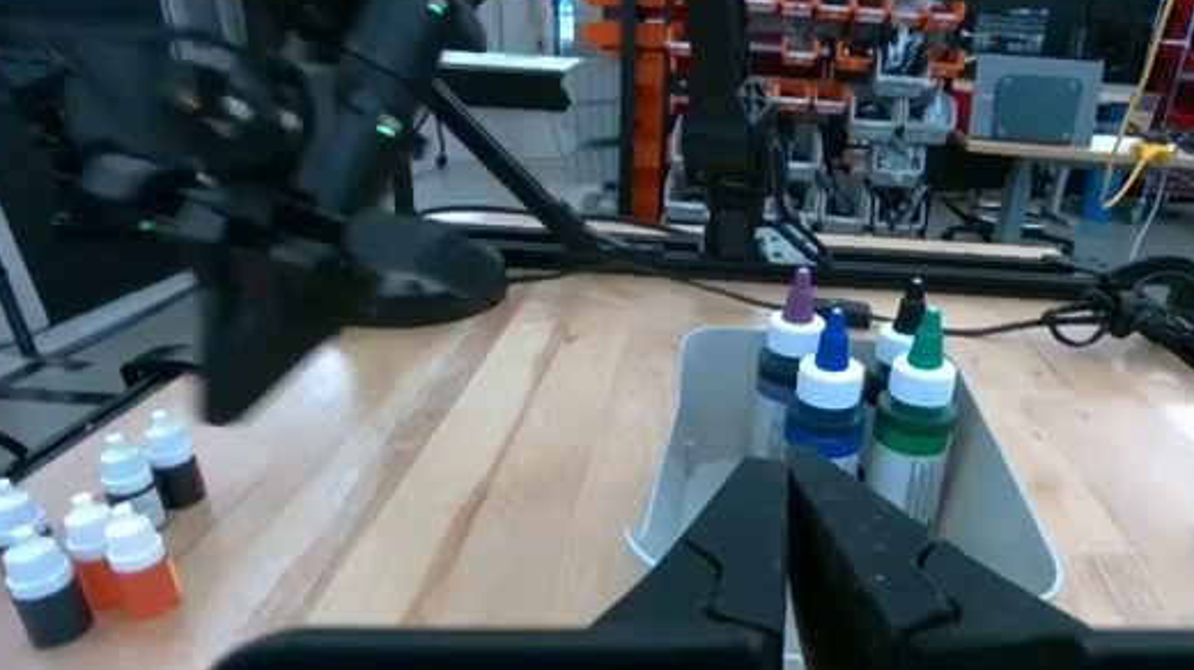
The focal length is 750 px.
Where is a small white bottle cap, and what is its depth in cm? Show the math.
Location: (35, 565)
Edges: (16, 531), (48, 595)
Apparent span = √((48 − 16)² + (595 − 531)²) = 72 px
Physical span ≈ 2.6 cm
Distance from the camera = focal length × physical span / apparent span = 750 × 2.6 / 72 = 27.1 cm
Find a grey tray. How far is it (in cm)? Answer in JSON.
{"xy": [986, 517], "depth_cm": 30.1}
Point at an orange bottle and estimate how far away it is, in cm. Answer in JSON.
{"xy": [143, 570], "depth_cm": 28.9}
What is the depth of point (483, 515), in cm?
36.9
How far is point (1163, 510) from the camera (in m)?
0.399
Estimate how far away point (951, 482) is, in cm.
34.3
